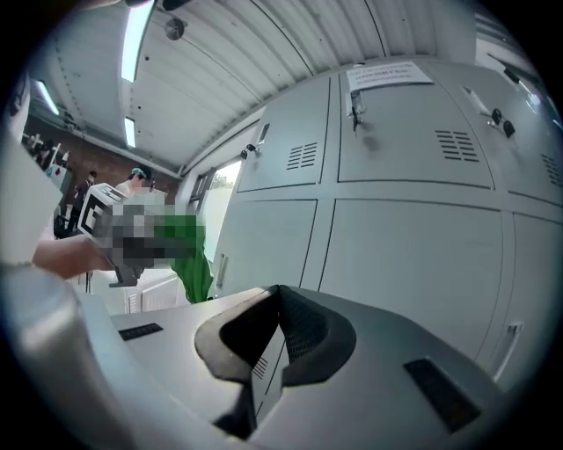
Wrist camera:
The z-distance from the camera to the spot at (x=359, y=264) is 162 millimetres.
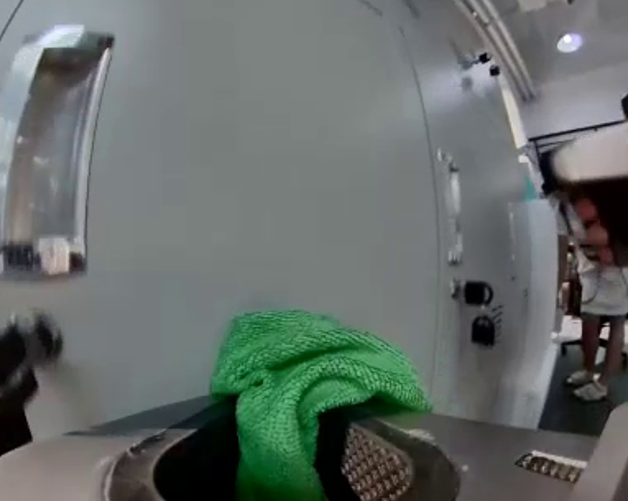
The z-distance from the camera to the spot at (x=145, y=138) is 79 millimetres.
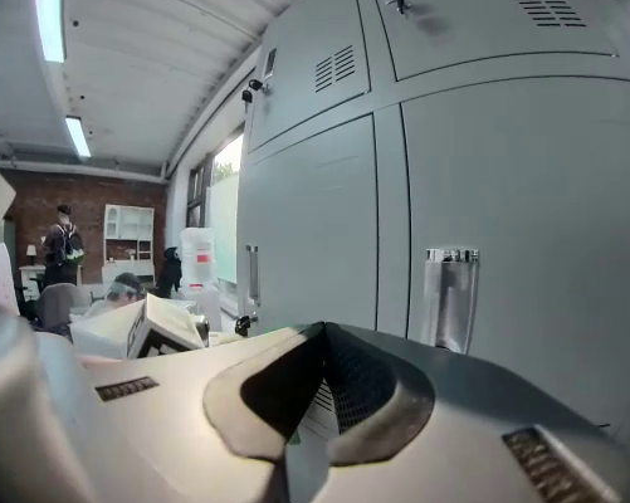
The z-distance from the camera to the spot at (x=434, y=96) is 127 millimetres.
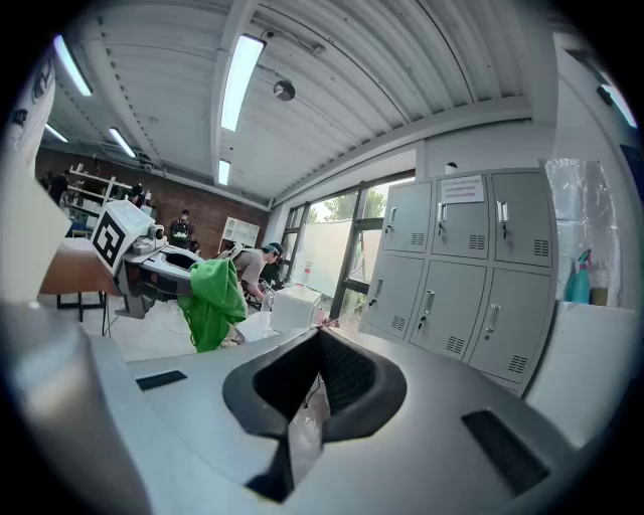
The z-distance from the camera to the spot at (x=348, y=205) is 2422 millimetres.
